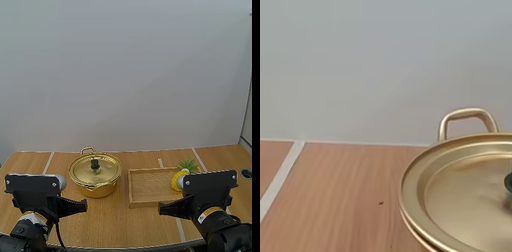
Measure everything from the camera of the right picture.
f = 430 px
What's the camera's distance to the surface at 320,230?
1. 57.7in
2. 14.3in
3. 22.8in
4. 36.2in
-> 2
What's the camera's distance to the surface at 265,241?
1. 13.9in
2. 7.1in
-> 1
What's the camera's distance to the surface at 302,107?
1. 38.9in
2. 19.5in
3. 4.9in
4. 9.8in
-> 2
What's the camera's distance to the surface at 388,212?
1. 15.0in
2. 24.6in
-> 1
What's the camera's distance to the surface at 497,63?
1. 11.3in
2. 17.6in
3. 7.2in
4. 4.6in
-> 2
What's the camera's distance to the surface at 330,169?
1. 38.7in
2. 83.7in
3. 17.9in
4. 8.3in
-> 3
